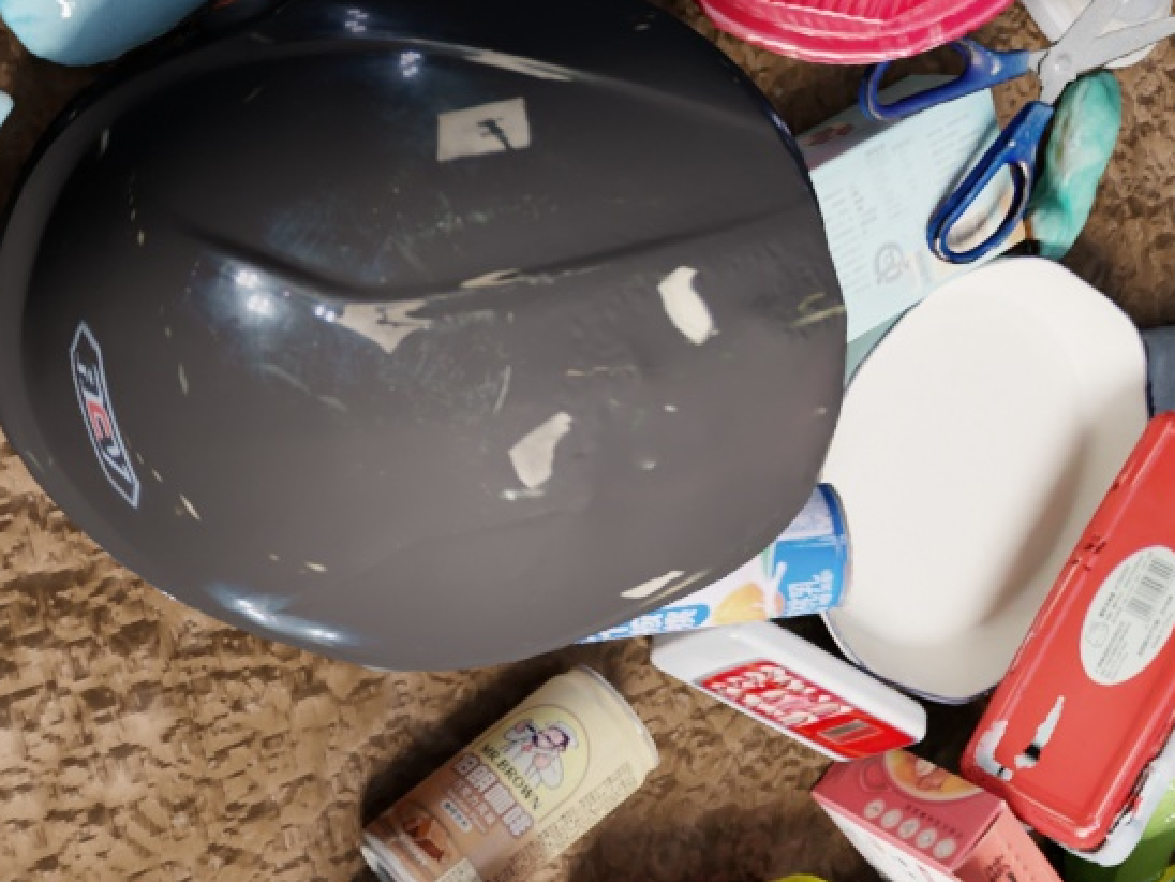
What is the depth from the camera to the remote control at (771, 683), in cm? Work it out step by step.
Opposite edges: (688, 631), (909, 744)
True size parallel to the image plane ≈ 11.0 cm
Apparent size = √((909 − 688)² + (744 − 631)²) = 248 px
Focal length ≈ 1970 px
Depth = focal length × true size / apparent size = 1970 × 11.0 / 248 = 87.4 cm
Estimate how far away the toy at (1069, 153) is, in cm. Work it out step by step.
Opposite edges: (1103, 70), (1044, 257)
True size parallel to the image plane ≈ 8.8 cm
Apparent size = √((1103 − 1044)² + (257 − 70)²) = 196 px
Depth = focal length × true size / apparent size = 1970 × 8.8 / 196 = 88.4 cm
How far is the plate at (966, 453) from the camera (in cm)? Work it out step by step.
Opposite edges: (1073, 272), (850, 659)
True size parallel to the image plane ≈ 20.4 cm
Apparent size = √((1073 − 850)² + (659 − 272)²) = 447 px
Depth = focal length × true size / apparent size = 1970 × 20.4 / 447 = 89.9 cm
